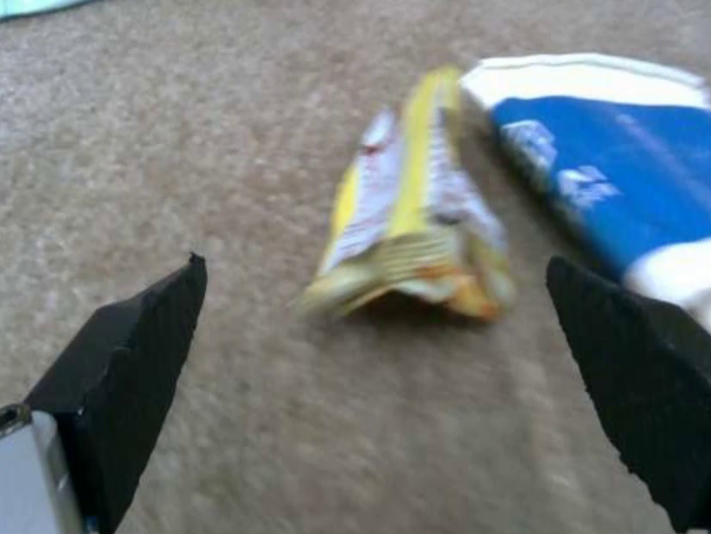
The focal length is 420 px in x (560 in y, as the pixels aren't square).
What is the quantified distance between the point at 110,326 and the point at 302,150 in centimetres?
13.1

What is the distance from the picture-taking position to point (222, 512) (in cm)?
11.1

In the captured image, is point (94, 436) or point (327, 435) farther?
point (327, 435)

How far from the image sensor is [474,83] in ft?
0.656

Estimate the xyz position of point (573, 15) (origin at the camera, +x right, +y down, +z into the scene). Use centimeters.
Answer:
(15.9, -13.8, 30.9)

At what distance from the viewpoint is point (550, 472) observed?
0.122 meters

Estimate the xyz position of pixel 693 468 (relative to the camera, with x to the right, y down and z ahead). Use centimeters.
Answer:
(6.1, 2.7, 7.6)

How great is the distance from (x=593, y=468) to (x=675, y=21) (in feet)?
1.007

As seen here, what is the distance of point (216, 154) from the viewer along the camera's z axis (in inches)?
7.71

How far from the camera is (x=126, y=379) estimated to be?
79mm

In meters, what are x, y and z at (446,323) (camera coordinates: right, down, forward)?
(0.032, 0.015, 0.148)

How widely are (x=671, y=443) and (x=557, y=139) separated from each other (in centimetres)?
10.9

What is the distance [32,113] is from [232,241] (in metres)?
0.134

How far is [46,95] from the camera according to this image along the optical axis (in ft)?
0.716

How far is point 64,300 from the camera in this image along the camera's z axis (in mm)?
146

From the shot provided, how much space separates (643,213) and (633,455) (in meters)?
0.076

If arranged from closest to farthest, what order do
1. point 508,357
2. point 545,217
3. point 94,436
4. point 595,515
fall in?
point 94,436, point 595,515, point 508,357, point 545,217

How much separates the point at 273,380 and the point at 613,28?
0.307 meters

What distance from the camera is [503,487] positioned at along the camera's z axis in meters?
0.119

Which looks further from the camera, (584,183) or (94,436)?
(584,183)

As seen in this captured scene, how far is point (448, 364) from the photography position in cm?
13.9

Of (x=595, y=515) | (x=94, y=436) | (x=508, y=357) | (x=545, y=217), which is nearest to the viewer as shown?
(x=94, y=436)

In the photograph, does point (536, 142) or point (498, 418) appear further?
point (536, 142)
